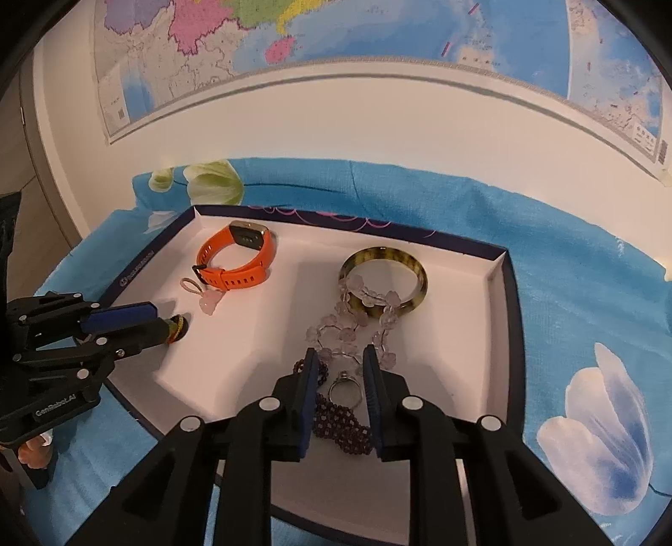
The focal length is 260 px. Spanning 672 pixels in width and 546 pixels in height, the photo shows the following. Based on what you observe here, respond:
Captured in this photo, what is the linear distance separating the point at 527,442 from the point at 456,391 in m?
0.057

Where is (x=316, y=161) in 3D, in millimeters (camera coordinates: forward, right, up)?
(262, -21, 120)

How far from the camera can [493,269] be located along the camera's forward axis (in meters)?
0.169

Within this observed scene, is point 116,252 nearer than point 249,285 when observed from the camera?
No

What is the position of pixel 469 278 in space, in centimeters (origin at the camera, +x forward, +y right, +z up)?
(17.6, 10.0, -0.3)

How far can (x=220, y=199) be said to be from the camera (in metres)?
0.321

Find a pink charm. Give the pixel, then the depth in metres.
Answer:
(208, 303), 0.176 metres

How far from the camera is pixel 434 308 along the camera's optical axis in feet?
0.531

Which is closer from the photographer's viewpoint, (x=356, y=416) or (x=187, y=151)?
(x=356, y=416)

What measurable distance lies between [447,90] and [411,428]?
245 mm

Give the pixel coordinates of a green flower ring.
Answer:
(180,326)

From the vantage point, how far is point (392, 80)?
0.184 m

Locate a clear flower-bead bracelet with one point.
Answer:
[349, 332]

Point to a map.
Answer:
(337, 36)

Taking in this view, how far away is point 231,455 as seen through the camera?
51 mm

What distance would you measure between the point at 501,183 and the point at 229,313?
263 millimetres

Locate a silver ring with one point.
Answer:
(344, 389)

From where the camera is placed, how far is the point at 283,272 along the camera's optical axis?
0.640ft

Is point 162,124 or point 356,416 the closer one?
point 356,416

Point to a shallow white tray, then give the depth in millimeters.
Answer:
[472, 337], 144 millimeters

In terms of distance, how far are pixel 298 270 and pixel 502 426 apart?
0.166 meters

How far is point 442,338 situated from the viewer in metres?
0.146

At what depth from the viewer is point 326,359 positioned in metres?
0.140
